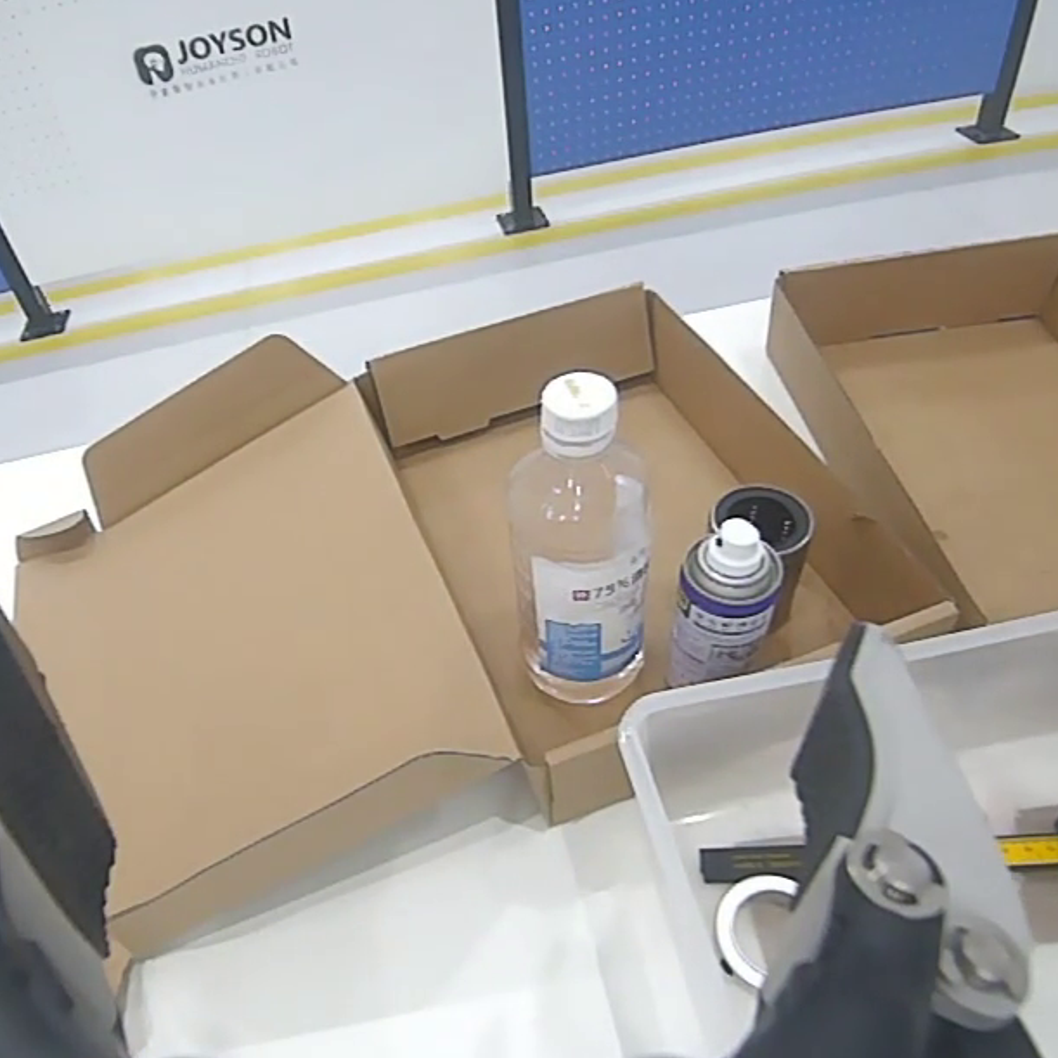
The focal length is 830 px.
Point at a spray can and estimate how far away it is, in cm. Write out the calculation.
Pixel: (733, 575)
Edges: (679, 598), (773, 609)
Size in the image = sqrt((773 - 679)**2 + (609 - 598)**2) = 95 px
True size ~ 4.1 cm
Depth = focal length * true size / size in the image = 830 * 4.1 / 95 = 35.8 cm
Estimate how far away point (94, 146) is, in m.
2.189
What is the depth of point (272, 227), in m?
2.434
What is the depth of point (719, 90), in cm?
230.3
